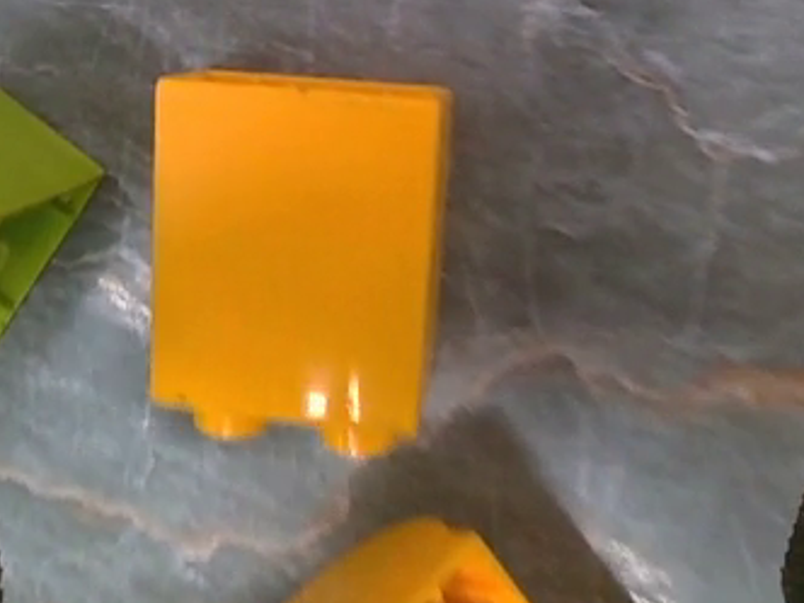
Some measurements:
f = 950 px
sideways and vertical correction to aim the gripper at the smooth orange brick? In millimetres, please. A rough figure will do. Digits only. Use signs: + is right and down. -10, -18
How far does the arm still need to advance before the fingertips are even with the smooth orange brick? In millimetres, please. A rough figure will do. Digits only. 20
